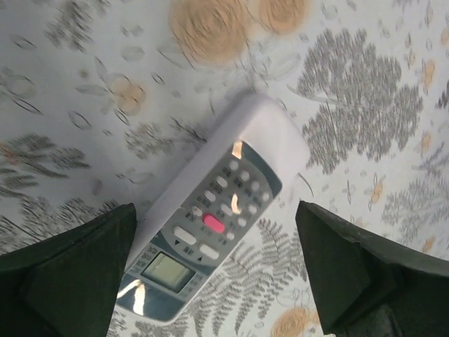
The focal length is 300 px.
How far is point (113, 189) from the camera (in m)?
0.14
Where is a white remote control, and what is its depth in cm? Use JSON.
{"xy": [247, 164], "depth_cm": 15.4}
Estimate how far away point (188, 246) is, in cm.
15.5
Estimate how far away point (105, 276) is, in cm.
11.5
